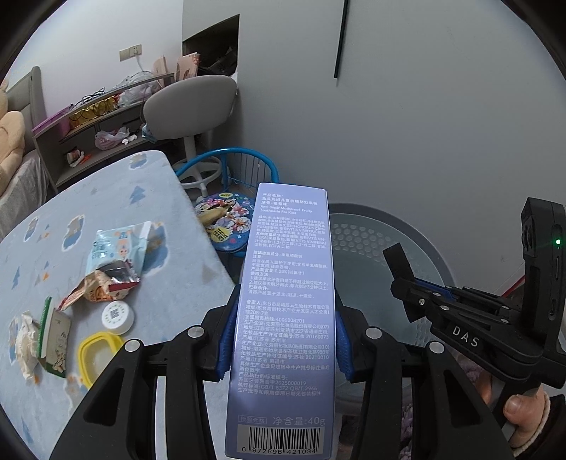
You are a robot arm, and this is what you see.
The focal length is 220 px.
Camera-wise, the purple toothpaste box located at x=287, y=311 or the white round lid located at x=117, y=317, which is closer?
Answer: the purple toothpaste box
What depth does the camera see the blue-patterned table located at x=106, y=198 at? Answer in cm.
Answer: 30.7 cm
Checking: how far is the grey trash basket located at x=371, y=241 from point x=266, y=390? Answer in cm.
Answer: 29.2 cm
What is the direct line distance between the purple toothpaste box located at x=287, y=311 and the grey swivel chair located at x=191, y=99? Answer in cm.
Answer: 76.2 cm
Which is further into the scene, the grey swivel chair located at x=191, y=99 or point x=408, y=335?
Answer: the grey swivel chair located at x=191, y=99
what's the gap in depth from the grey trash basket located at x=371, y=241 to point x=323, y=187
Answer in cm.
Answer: 24.8 cm
